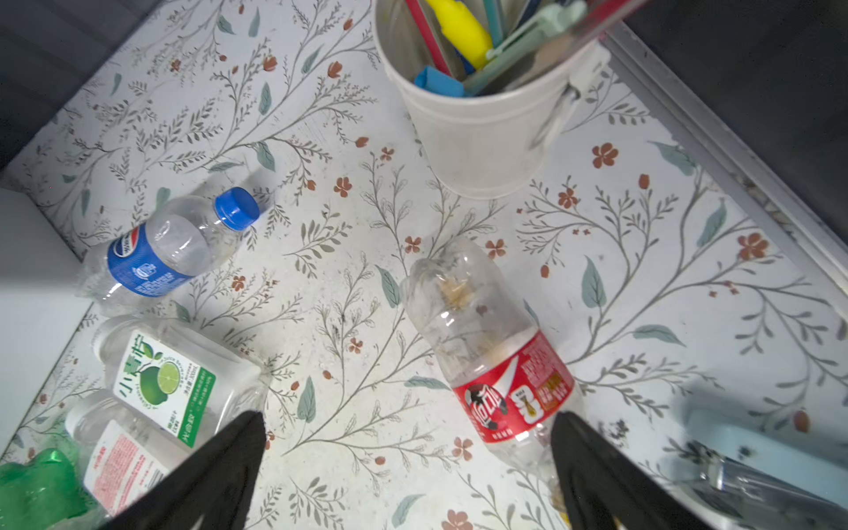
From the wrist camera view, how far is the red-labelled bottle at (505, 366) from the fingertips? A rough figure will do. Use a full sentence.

The red-labelled bottle at (505, 366) sits 7 cm from the gripper's fingertips.

